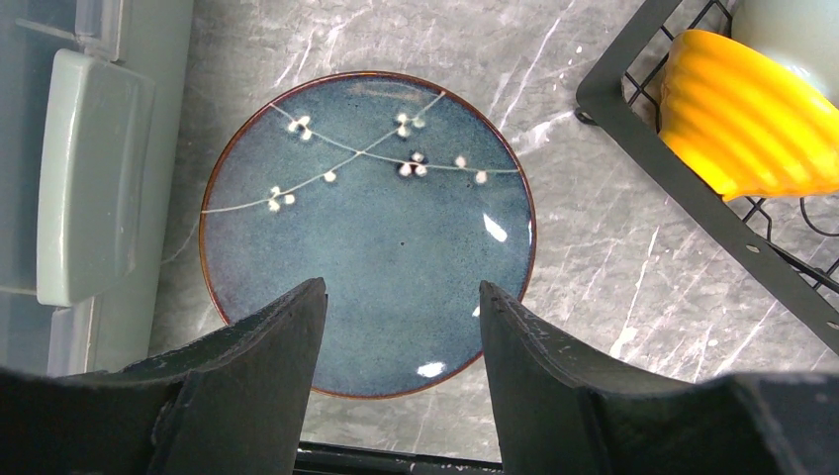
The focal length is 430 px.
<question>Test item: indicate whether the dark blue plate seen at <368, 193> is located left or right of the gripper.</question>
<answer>left</answer>
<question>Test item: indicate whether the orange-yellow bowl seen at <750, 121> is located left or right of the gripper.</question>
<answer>right</answer>
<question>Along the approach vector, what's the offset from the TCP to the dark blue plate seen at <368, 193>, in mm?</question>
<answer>121</answer>
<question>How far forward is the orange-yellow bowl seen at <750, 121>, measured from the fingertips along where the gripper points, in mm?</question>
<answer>96</answer>
